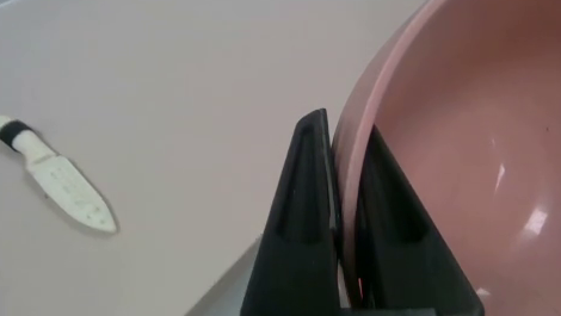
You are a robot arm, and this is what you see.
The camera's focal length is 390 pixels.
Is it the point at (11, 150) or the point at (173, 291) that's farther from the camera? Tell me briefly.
I think the point at (11, 150).
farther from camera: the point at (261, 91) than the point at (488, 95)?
yep
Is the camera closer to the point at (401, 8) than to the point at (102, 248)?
nope
